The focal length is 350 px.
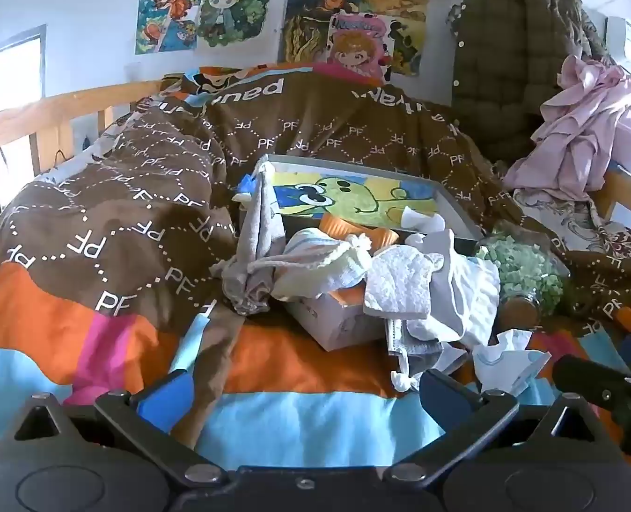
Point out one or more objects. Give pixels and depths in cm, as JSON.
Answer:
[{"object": "grey garment", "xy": [250, 247], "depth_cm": 29.1}, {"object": "rough white towel", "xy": [400, 284], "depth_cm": 28.3}, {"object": "small cardboard box", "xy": [334, 321], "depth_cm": 27.2}]

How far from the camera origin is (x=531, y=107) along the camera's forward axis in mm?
729

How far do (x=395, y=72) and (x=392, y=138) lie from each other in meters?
0.597

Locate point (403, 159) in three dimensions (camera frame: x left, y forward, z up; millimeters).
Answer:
(-193, 734, 214)

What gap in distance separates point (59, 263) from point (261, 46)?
115.6 cm

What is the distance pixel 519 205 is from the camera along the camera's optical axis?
62.8cm

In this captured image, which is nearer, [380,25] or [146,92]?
[146,92]

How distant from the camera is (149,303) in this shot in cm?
26.2

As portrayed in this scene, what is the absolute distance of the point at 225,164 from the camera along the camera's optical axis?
1.987 feet

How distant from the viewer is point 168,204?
36.1 centimetres

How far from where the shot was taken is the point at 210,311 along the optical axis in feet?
0.872

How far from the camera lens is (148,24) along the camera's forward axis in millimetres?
1011

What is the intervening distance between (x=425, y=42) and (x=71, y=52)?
4.656 ft

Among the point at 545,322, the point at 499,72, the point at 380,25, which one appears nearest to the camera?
the point at 545,322

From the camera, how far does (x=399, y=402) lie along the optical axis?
9.51 inches

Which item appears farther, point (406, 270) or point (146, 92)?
point (146, 92)

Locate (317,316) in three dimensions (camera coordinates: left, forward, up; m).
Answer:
(-0.001, 0.286, -0.050)

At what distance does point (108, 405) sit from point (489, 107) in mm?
1073
